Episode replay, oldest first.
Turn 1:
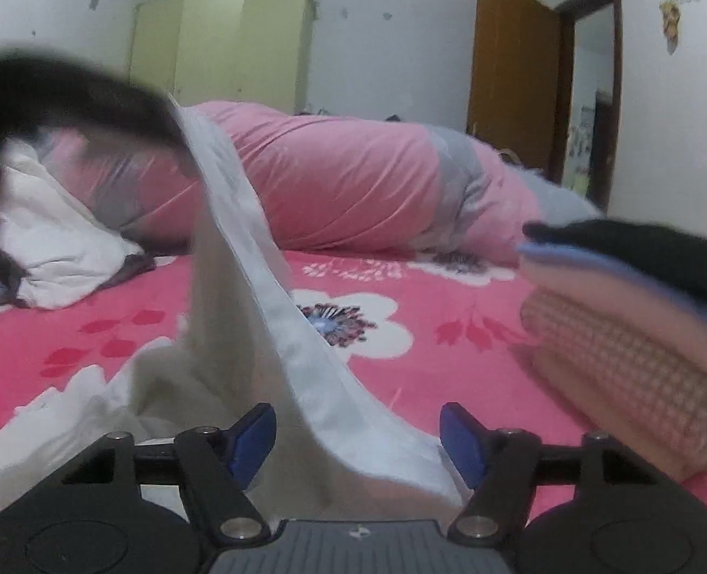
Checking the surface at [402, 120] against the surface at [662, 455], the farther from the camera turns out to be the surface at [402, 120].
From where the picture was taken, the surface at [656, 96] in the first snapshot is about 48.4 inches away.
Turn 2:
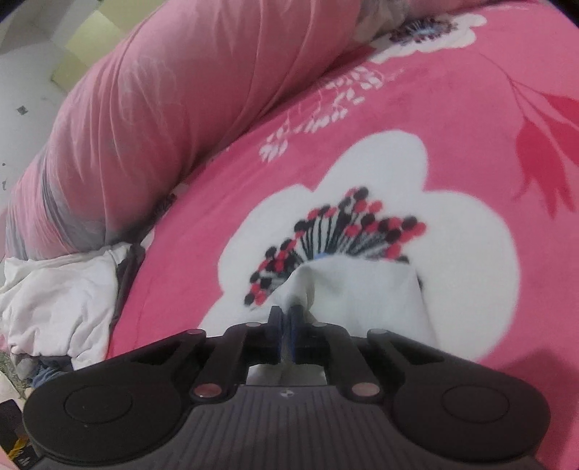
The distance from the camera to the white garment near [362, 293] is 4.8 inches.
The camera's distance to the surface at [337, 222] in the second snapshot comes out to 7.0 inches.
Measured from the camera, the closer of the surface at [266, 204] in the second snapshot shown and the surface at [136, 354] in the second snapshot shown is the surface at [136, 354] in the second snapshot shown.
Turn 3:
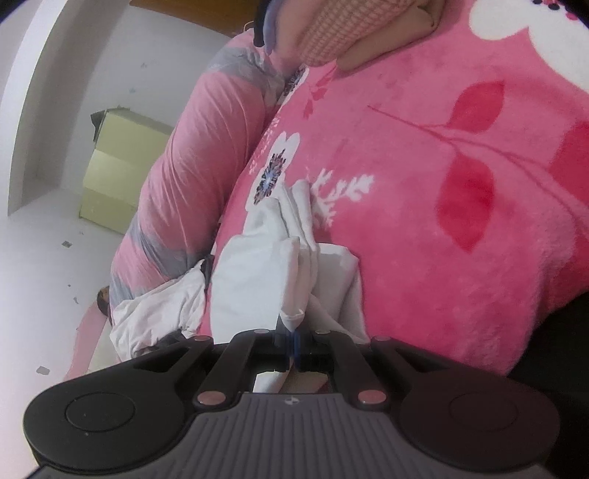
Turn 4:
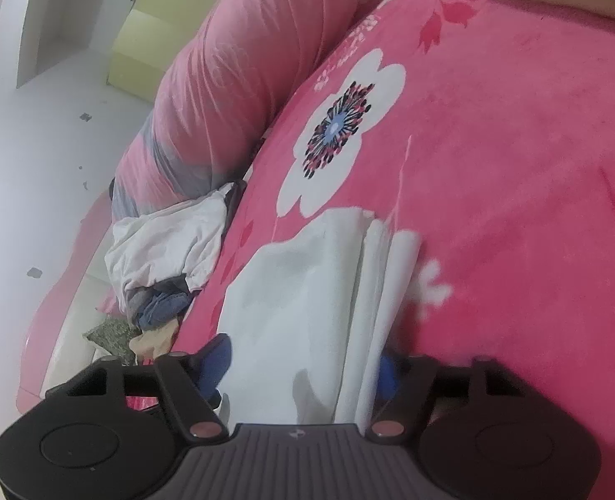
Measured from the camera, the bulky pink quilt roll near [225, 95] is 22.2 inches away.
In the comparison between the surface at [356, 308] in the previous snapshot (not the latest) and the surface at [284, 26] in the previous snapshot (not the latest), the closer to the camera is the surface at [356, 308] in the previous snapshot (not the latest).
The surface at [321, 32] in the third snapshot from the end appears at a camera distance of 10.6 inches.
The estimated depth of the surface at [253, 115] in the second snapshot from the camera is 14.1 inches.
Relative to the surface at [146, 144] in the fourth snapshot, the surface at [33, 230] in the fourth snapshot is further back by 17.9 inches.
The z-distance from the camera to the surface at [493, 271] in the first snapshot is 31.3 inches.
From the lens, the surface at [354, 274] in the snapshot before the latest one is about 6.6 inches away.
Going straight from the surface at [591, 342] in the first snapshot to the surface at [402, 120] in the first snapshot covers 89.3 inches.
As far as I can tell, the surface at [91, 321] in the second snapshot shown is 13.8 inches from the camera.
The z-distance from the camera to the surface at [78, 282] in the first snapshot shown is 21.0 inches.
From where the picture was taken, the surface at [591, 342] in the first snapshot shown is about 13.0 inches away.
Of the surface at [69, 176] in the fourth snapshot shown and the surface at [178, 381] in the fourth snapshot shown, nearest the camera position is the surface at [178, 381] in the fourth snapshot shown.
